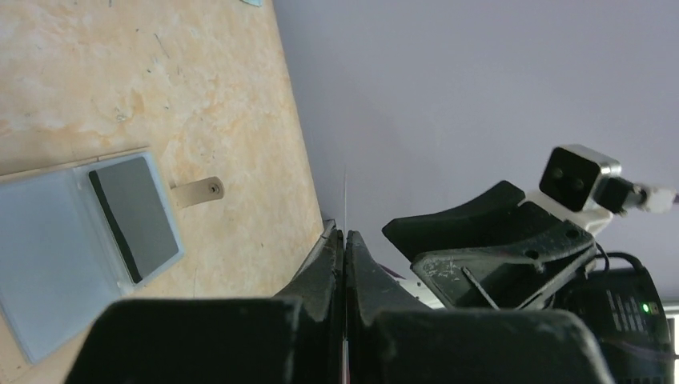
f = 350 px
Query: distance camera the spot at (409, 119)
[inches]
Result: 28.8 inches
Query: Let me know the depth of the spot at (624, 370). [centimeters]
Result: 24.4 centimeters
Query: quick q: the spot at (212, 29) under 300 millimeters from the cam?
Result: nope
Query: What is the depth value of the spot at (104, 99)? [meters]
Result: 0.260 meters
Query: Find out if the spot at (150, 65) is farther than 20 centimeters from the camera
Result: yep
